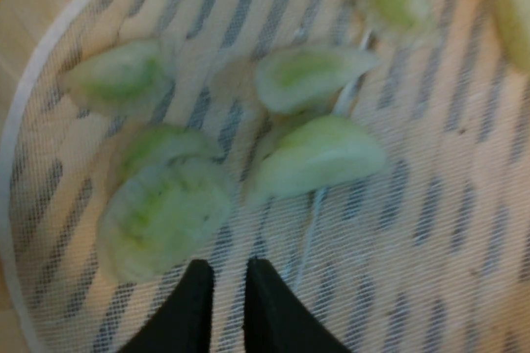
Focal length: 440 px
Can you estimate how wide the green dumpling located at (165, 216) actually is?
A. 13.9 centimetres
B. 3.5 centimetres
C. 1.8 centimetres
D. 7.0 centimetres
B. 3.5 centimetres
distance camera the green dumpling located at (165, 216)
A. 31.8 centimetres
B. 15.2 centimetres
B. 15.2 centimetres
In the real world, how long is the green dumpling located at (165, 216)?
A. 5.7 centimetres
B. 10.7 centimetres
A. 5.7 centimetres
